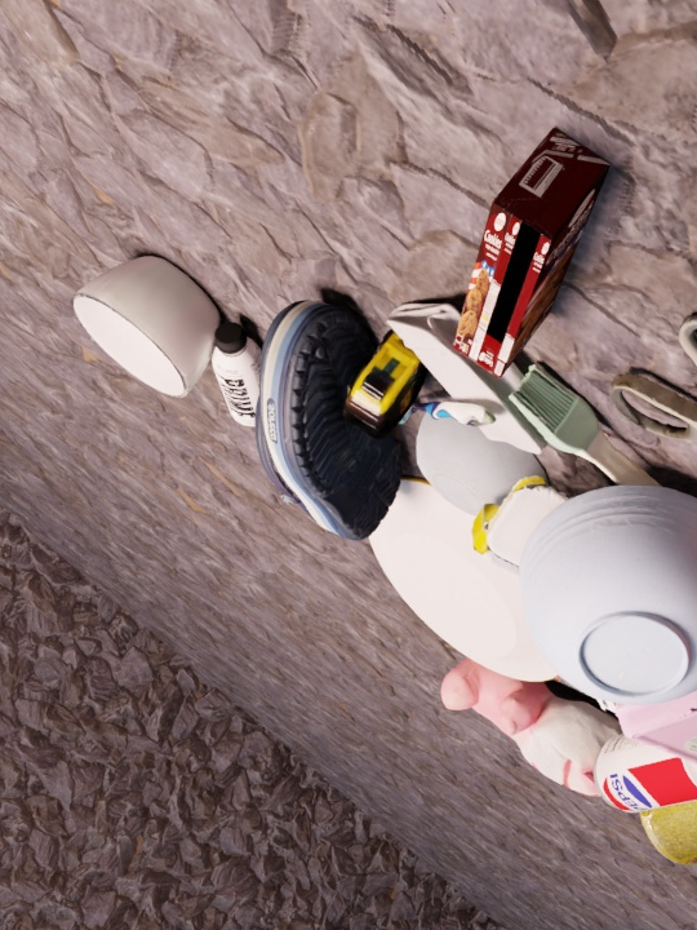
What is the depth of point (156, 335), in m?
0.917
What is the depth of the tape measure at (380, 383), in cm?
80.0
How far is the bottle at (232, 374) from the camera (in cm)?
96.5
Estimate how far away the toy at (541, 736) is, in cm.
118.3
